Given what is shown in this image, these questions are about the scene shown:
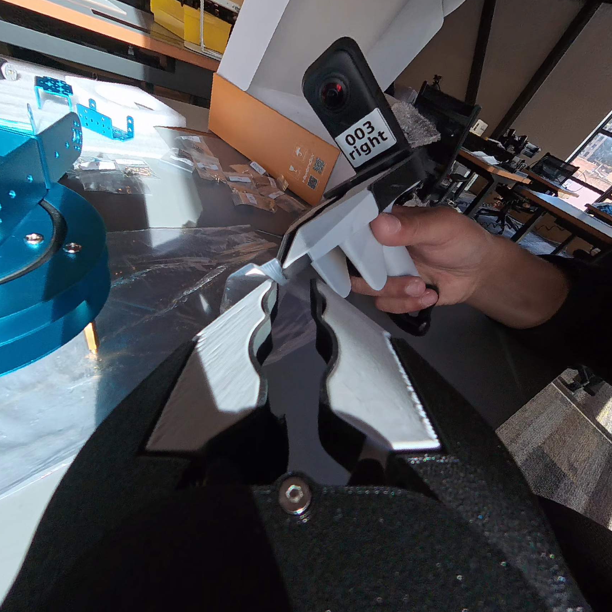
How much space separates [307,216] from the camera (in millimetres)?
179

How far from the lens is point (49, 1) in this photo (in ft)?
2.57

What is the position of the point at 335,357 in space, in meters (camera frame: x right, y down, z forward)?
(0.009, 0.016, 0.092)

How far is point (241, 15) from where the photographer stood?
414mm

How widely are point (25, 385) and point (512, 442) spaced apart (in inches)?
65.79

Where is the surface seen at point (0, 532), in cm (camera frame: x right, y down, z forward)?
(-12.0, 8.9, 10.9)

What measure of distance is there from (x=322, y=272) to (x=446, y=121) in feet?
7.62

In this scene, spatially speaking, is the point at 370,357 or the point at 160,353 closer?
the point at 370,357

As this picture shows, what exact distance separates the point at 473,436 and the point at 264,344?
6.7cm

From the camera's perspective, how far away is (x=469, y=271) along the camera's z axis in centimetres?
24.5

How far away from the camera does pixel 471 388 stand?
0.28m

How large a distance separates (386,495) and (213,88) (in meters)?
0.62

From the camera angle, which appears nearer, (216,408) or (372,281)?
(216,408)

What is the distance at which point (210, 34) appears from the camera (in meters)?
1.16

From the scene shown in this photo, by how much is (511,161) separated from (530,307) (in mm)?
2736

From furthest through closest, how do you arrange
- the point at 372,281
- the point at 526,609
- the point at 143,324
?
the point at 143,324, the point at 372,281, the point at 526,609

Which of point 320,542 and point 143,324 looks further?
point 143,324

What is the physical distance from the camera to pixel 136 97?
18.79 inches

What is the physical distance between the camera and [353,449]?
0.231 feet

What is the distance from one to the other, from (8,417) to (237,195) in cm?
31.6

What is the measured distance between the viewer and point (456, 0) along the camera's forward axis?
50.5 centimetres

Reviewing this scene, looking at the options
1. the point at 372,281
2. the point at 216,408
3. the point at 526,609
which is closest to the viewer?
the point at 526,609

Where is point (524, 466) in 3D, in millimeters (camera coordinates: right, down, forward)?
(916, 678, 1230)
